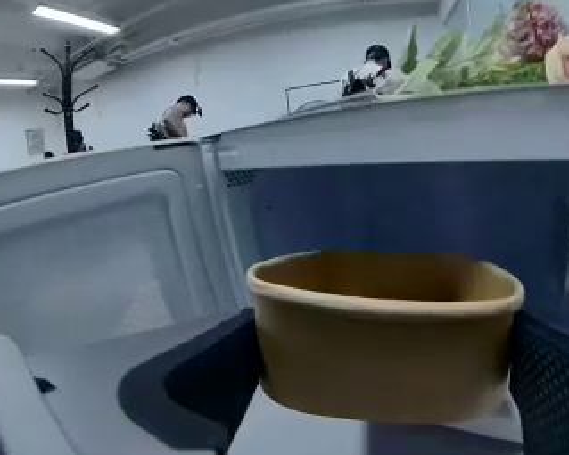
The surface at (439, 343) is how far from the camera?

Approximately 2.4 inches

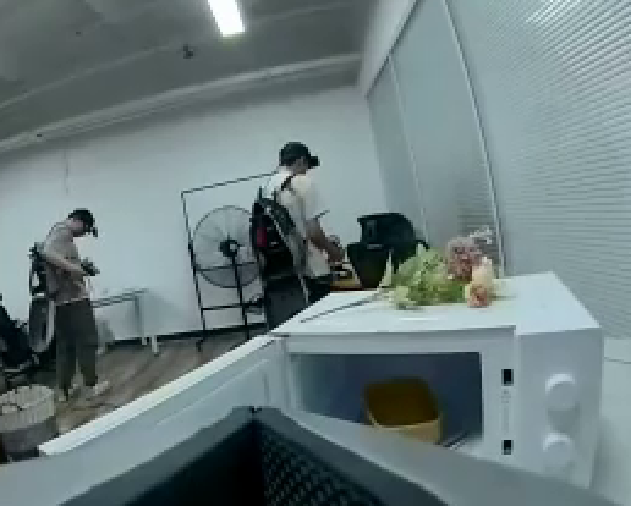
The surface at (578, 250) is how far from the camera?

Approximately 56.2 inches

